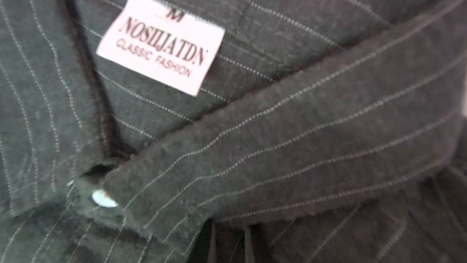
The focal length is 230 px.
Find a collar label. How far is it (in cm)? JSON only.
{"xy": [156, 39], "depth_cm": 8.3}
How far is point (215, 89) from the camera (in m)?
0.082
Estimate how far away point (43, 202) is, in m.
0.088
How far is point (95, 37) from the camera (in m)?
0.087
